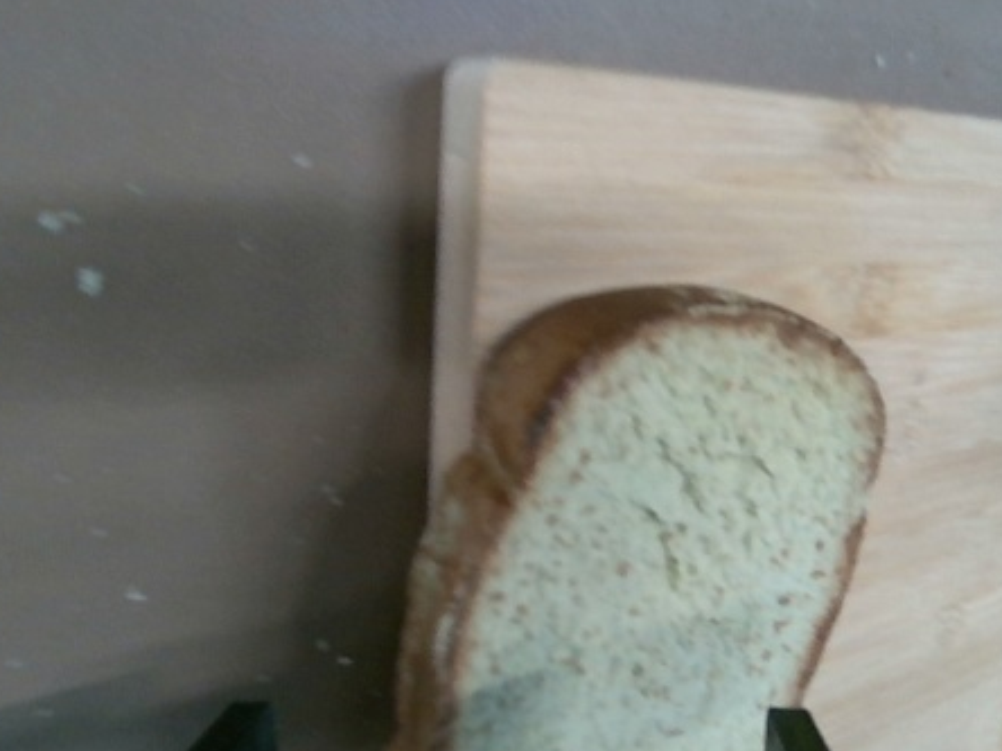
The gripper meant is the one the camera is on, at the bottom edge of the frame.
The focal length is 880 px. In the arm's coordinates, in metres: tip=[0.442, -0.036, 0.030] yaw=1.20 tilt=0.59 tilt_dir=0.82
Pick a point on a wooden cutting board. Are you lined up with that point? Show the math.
Wooden cutting board: at (942, 253)
Going straight down, the gripper lands at: (515, 717)
Error right in the picture ≈ 0.136 m
Error up in the picture ≈ 0.075 m
Picture right, in the arm's axes = (cos(yaw), sin(yaw)) = (cos(1.20), sin(1.20)) = (0.362, 0.932)
Picture up, in the arm's axes = (-sin(yaw), cos(yaw)) = (-0.932, 0.362)
Move = error right × picture right + error up × picture up = 0.136 × (0.362, 0.932) + 0.075 × (-0.932, 0.362) = (-0.021, 0.154) m
Target = tip + move = (0.442, -0.036) + (-0.021, 0.154) = (0.421, 0.118) m
Length of the move = √((-0.021)² + 0.154²) = 0.155 m
Lined up (within 0.02 m)? 0.155 ≥ 0.02, so no
